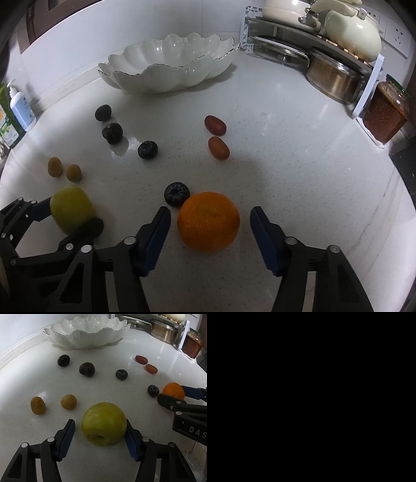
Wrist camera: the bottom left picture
**Is the camera more than 0.08m away from pixel column 42, row 412?**
yes

**Now determine: pixel column 31, row 422 or the green apple at column 103, row 423, which is farther from the camera? Tell me briefly.**
Farther: pixel column 31, row 422

**Now determine: pixel column 115, row 428 or pixel column 89, row 384, which is farther from the camera? Tell me briefly.**
Pixel column 89, row 384 is farther.

